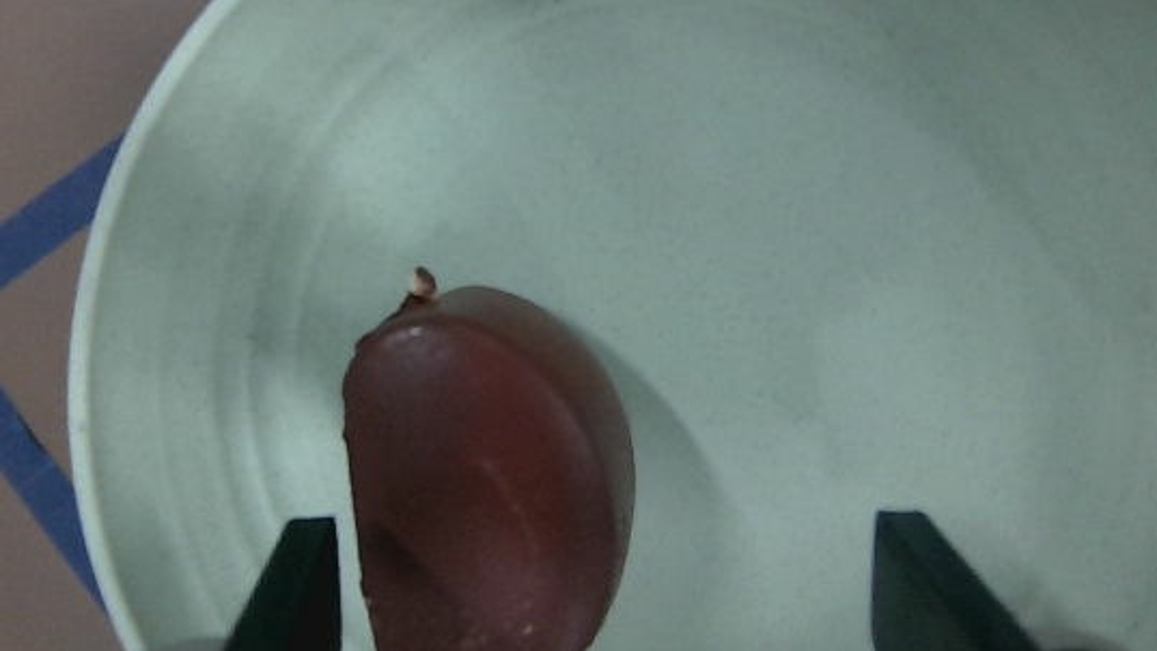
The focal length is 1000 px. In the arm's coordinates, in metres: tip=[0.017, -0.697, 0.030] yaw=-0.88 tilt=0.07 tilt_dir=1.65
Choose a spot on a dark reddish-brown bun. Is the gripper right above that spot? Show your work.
Dark reddish-brown bun: pixel (488, 501)
Where the gripper would land: (599, 549)
Error right in the picture ≈ -0.016 m
Error up in the picture ≈ 0.015 m
Picture right, in the arm's axes = (cos(yaw), sin(yaw)) = (cos(-0.88), sin(-0.88)) = (0.637, -0.771)
Picture up, in the arm's axes = (-sin(yaw), cos(yaw)) = (0.771, 0.637)
Move = error right × picture right + error up × picture up = -0.016 × (0.637, -0.771) + 0.015 × (0.771, 0.637) = (0.001, 0.022) m
Goal = tip + move = (0.017, -0.697) + (0.001, 0.022) = (0.018, -0.675) m
Length of the move = √(0.001² + 0.022²) = 0.022 m
Lined up (within 0.02 m)? 0.022 ≥ 0.02, so no
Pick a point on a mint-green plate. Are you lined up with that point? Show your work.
Mint-green plate: pixel (796, 102)
Where the gripper would land: (599, 549)
Error right in the picture ≈ 0.035 m
Error up in the picture ≈ 0.072 m
Picture right, in the arm's axes = (cos(yaw), sin(yaw)) = (cos(-0.88), sin(-0.88)) = (0.637, -0.771)
Picture up, in the arm's axes = (-sin(yaw), cos(yaw)) = (0.771, 0.637)
Move = error right × picture right + error up × picture up = 0.035 × (0.637, -0.771) + 0.072 × (0.771, 0.637) = (0.078, 0.019) m
Goal = tip + move = (0.017, -0.697) + (0.078, 0.019) = (0.095, -0.678) m
Length of the move = √(0.078² + 0.019²) = 0.080 m
Lined up (within 0.02 m)? 0.080 ≥ 0.02, so no
